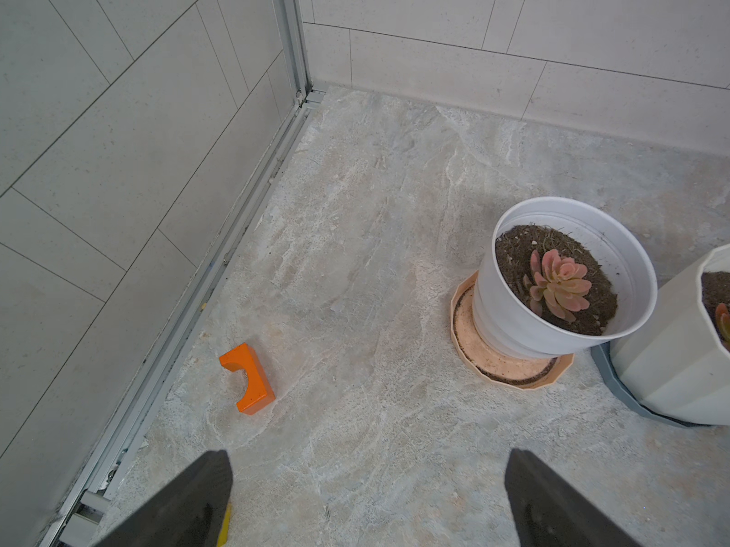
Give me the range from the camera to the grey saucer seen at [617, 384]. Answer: Roughly 12.0 in from the viewpoint.
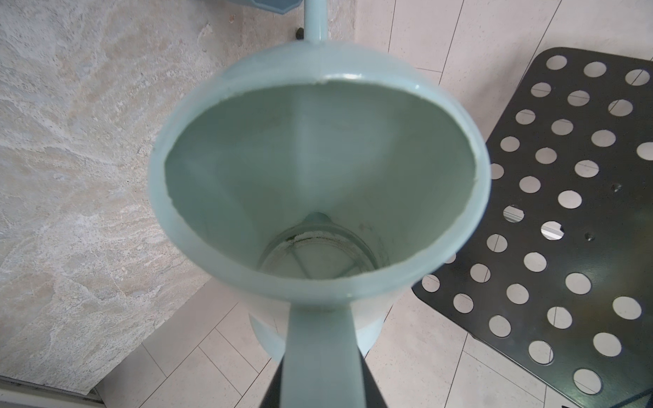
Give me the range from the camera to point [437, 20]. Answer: Roughly 18.2 in from the viewpoint.
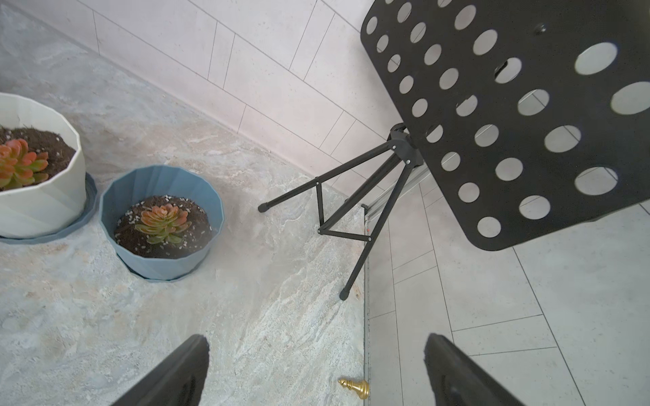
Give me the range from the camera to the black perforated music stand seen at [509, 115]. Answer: Roughly 9.4 in from the viewpoint.
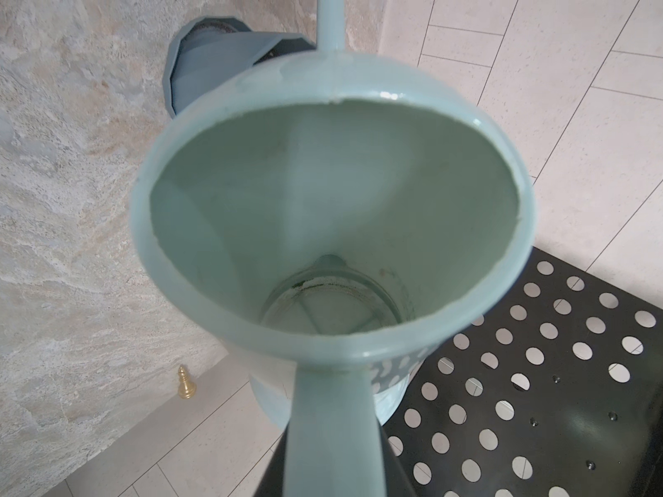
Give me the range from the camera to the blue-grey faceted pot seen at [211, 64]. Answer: Roughly 9.2 in from the viewpoint.
